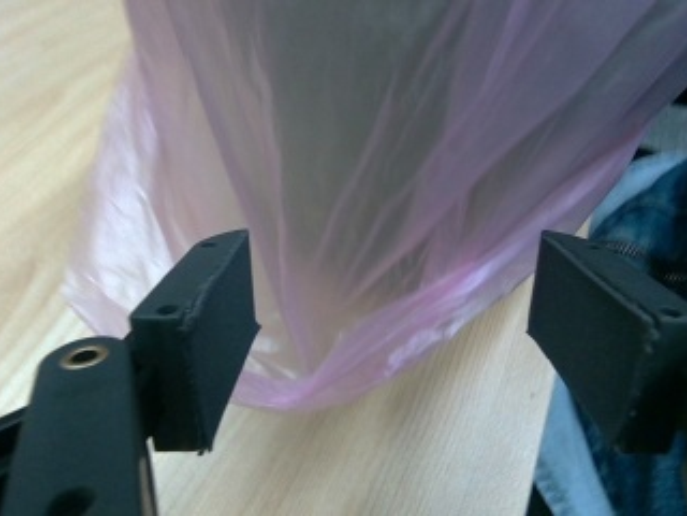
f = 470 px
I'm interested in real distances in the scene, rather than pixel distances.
The point at (159, 379) lies at a distance from the point at (205, 327) of about 11 mm.
The point at (604, 486) lies at a distance from the point at (516, 304) of about 99 mm.
The point at (213, 463) lies at a distance from the point at (228, 330) of about 116 mm.
Of the point at (159, 379) and the point at (213, 463), the one in front from the camera's view is the point at (159, 379).
The point at (604, 486) lies at roughly 223 mm from the camera.
